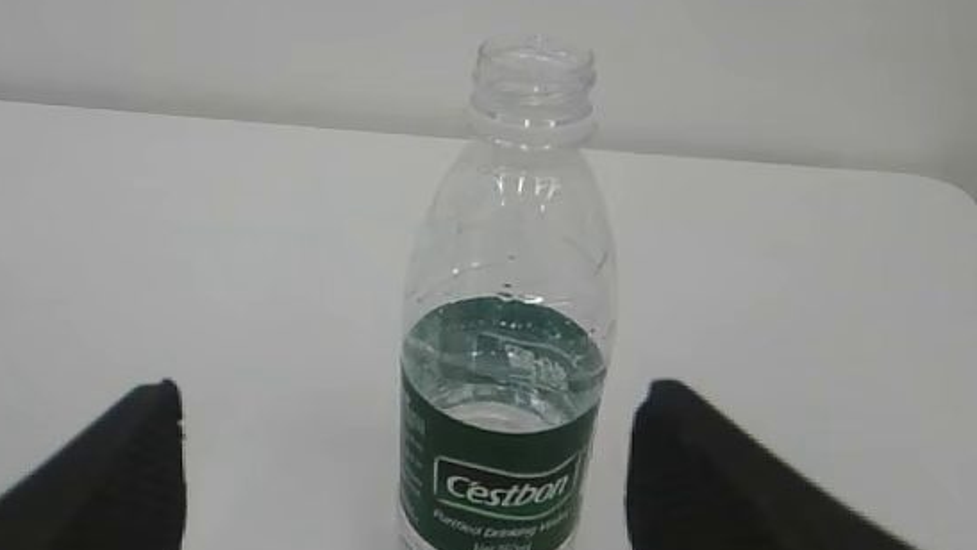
**Question:** which way to nudge the arm for the bottle, left or right
**Answer:** right

**Question:** So how far away from us is the bottle in this picture? I need it in centimeters.
**Answer:** around 21.5 cm

